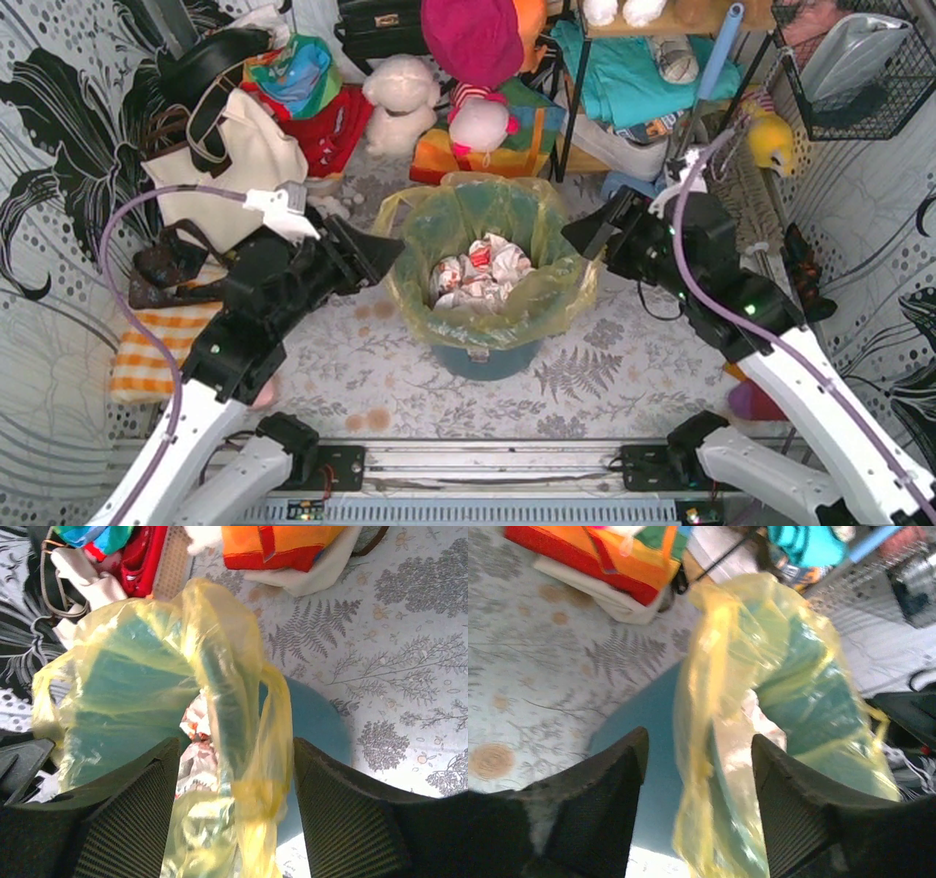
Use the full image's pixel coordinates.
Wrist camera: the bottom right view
The depth offset of the point at (818,702) relative to the point at (600,805) is 9.8 inches.
The point at (850,547) lies at roughly 21.8 inches from the camera.
Seen from the camera, the point at (864,580) lies at a depth of 31.0 inches.
The direct distance between the point at (818,702) and the point at (849,655) works out to 23.1 inches.
Straight-line distance, the point at (850,547) to the point at (847,762): 18.2 inches.
Seen from the camera, the point at (849,655) lies at a depth of 32.4 inches.
The point at (847,762) appears at a camera distance of 12.0 inches.
